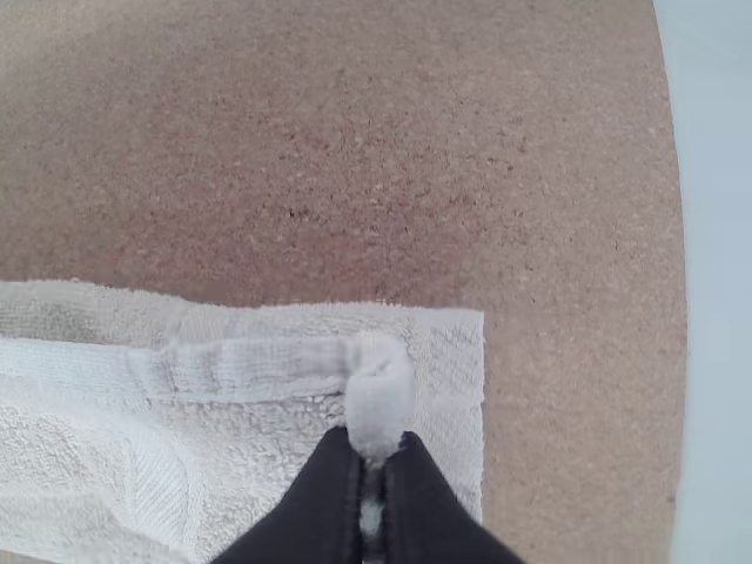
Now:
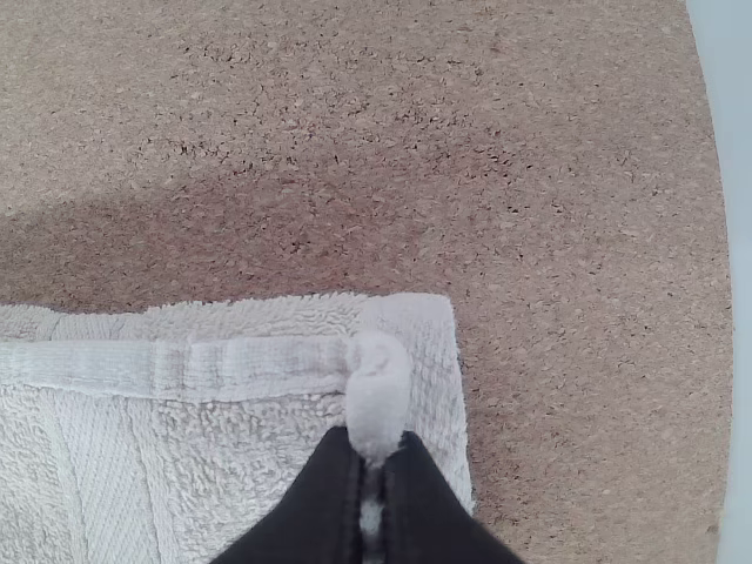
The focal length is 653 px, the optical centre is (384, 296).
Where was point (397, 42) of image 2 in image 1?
[452, 143]
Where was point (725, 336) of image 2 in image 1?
[681, 359]
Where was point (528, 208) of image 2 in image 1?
[539, 267]
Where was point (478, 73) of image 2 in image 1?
[509, 168]
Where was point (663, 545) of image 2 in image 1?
[631, 512]
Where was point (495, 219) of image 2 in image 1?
[516, 274]
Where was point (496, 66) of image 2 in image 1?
[522, 163]
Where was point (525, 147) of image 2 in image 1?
[540, 224]
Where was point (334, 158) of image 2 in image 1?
[407, 228]
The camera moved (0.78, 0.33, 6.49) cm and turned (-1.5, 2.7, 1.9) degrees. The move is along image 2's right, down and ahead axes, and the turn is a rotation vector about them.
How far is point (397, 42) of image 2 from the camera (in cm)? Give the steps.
Same point in image 1: (452, 143)
Lens distortion: too large to triangulate
Estimated depth ≈ 14.3 cm
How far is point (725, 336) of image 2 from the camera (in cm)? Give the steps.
Same point in image 1: (681, 359)
Lens distortion: too large to triangulate
Estimated depth ≈ 13.9 cm
